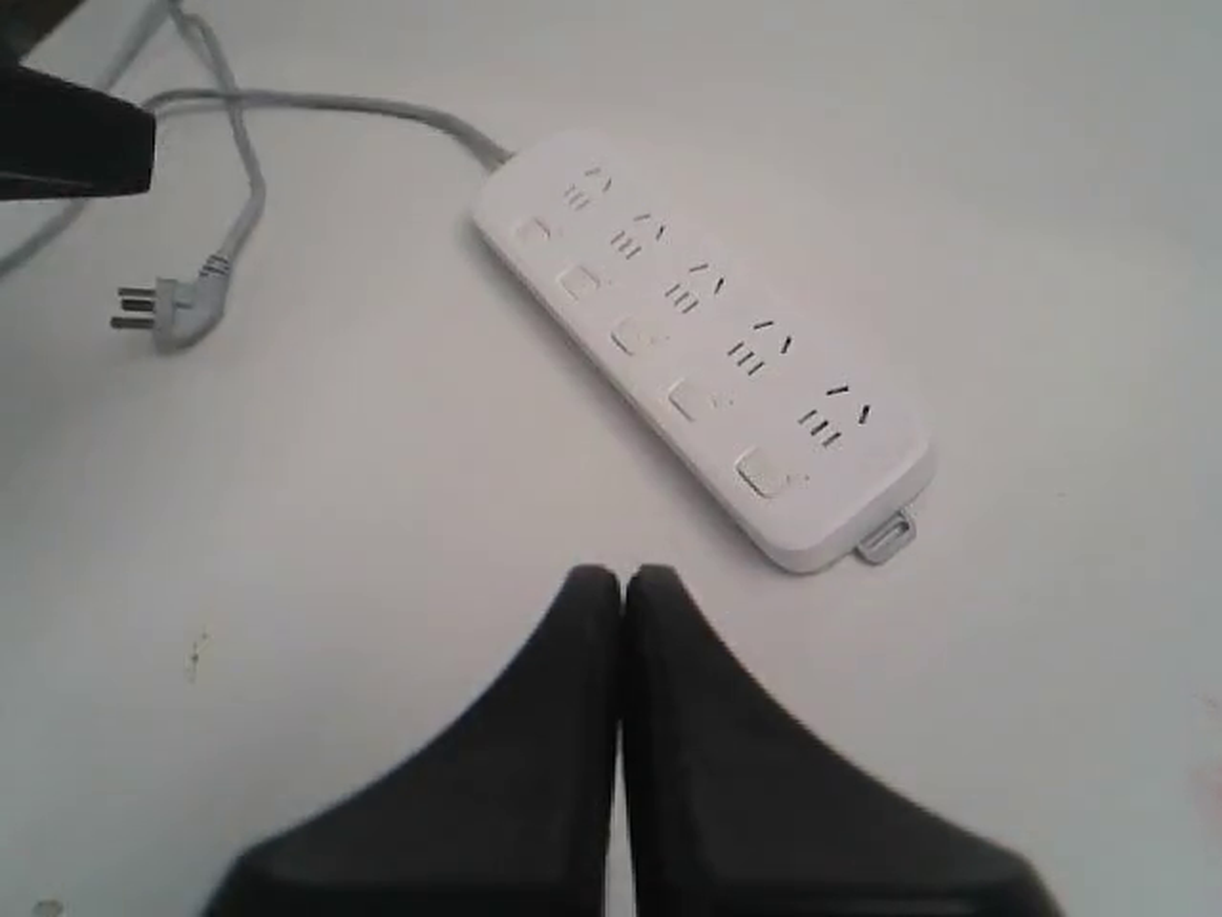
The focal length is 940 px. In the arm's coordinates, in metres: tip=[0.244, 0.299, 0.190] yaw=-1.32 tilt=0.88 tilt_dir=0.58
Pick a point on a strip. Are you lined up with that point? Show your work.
Strip: at (697, 344)
Where the gripper would land if lowered vertically: (834, 806)
Gap right in the picture ≈ -0.033 m
Gap up in the picture ≈ 0.159 m
Picture right, in the arm's axes = (cos(yaw), sin(yaw)) = (cos(-1.32), sin(-1.32)) = (0.248, -0.969)
Picture up, in the arm's axes = (-sin(yaw), cos(yaw)) = (0.969, 0.248)
Move = gap right · picture right + gap up · picture up = -0.033 · (0.248, -0.969) + 0.159 · (0.969, 0.248) = (0.146, 0.071) m
Goal = tip + move = (0.244, 0.299) + (0.146, 0.071) = (0.390, 0.370) m
Distance to move = √(0.146² + 0.071²) = 0.162 m
Lined up (within 0.02 m)? 0.162 ≥ 0.02, so no
